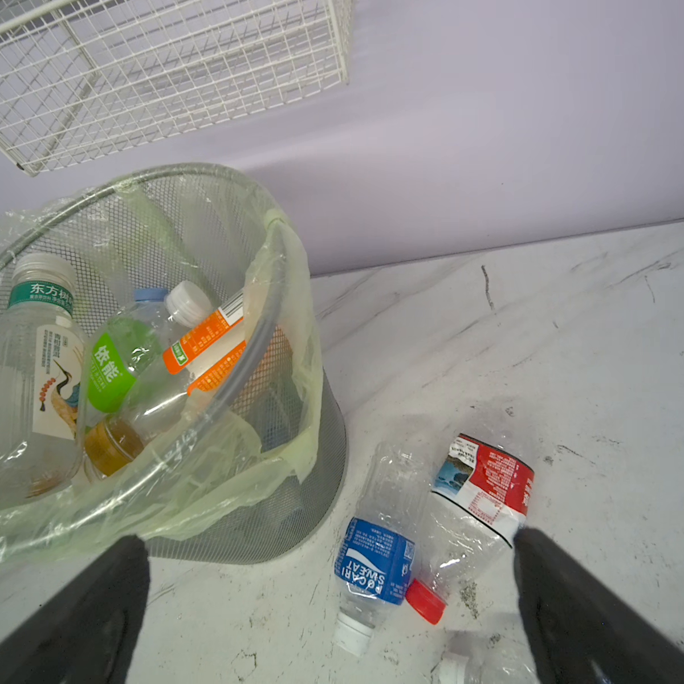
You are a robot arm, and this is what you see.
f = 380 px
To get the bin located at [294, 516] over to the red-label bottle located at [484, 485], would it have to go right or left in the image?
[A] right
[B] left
[A]
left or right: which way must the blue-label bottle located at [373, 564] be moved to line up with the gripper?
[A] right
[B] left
[B]
